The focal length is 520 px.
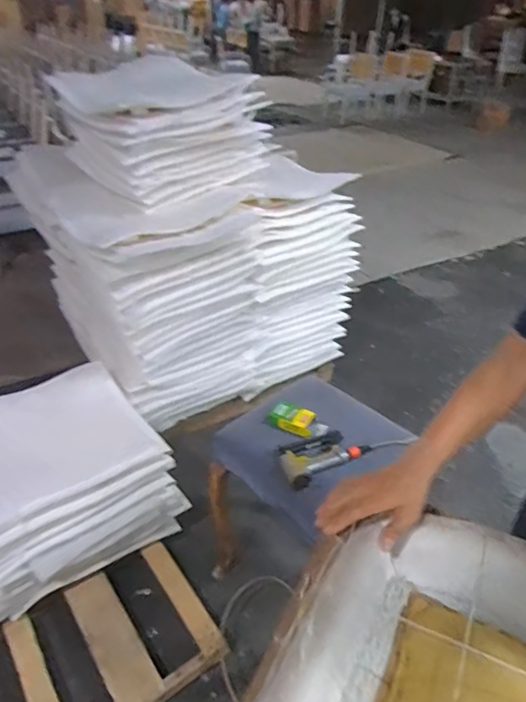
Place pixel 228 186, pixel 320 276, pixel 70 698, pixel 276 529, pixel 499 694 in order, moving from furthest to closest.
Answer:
pixel 320 276 → pixel 228 186 → pixel 276 529 → pixel 70 698 → pixel 499 694

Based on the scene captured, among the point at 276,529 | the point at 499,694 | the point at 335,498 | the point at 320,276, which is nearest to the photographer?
the point at 499,694

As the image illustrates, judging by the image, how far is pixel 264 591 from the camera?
67.53 inches

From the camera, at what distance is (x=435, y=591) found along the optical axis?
73.2 centimetres

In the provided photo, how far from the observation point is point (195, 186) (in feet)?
6.67

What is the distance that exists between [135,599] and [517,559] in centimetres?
146.8

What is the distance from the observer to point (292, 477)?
1.31 metres

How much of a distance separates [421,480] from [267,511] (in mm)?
1221

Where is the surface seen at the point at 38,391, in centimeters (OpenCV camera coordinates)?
(-79.6, 14.5, 183.2)

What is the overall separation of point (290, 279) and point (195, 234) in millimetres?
522

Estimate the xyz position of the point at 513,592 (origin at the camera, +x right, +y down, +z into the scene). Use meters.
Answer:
(0.341, 0.329, 0.704)

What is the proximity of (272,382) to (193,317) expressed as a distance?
2.012 ft

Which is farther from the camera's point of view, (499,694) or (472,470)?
(472,470)

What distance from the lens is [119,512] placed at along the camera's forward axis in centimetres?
167.1

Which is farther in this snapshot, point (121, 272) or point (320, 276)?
point (320, 276)

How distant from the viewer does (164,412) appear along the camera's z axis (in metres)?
2.20

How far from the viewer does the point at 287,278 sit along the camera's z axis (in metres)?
2.19

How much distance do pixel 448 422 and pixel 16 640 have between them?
1524 millimetres

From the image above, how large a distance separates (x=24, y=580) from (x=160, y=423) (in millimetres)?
831

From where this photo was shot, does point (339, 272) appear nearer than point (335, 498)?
No

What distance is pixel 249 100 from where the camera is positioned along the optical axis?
189.8 cm

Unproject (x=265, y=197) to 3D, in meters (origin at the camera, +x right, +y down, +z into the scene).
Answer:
(0.008, -0.595, 2.010)

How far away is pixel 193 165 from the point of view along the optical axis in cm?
196.2
